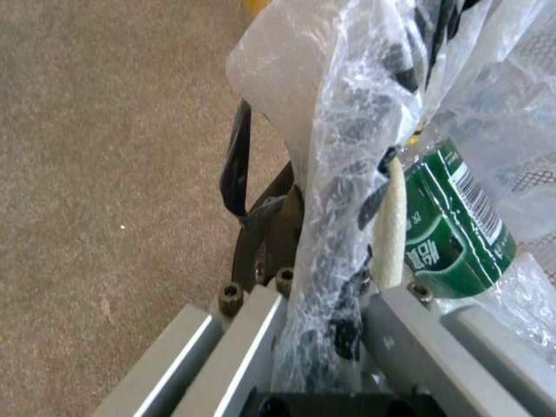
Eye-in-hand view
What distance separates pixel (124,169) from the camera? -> about 0.394m
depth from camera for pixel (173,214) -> about 0.390m
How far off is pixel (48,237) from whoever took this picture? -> about 0.337m
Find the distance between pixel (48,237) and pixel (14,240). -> about 0.034m
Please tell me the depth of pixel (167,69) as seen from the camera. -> about 0.478m
